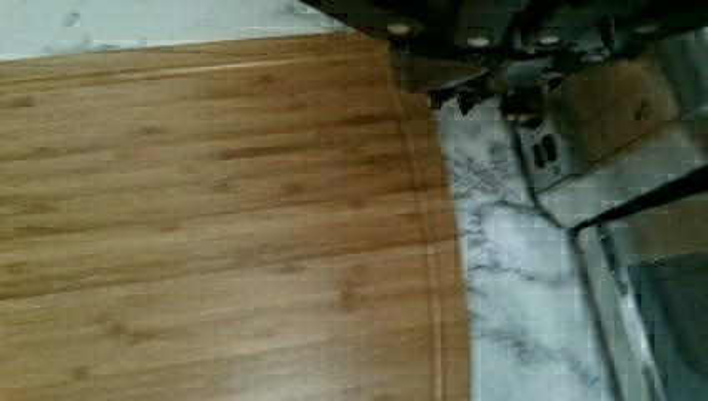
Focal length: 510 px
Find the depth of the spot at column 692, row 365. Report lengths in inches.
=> approx. 12.3 in
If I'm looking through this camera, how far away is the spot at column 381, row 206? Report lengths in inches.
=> approx. 13.7 in
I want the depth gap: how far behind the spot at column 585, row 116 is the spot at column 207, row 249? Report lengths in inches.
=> approx. 1.9 in
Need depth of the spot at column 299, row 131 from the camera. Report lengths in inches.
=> approx. 14.0 in
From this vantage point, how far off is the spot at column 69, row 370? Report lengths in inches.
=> approx. 12.1 in
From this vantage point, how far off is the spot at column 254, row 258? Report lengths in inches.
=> approx. 13.1 in
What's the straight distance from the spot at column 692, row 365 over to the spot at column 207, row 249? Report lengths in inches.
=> approx. 12.1 in
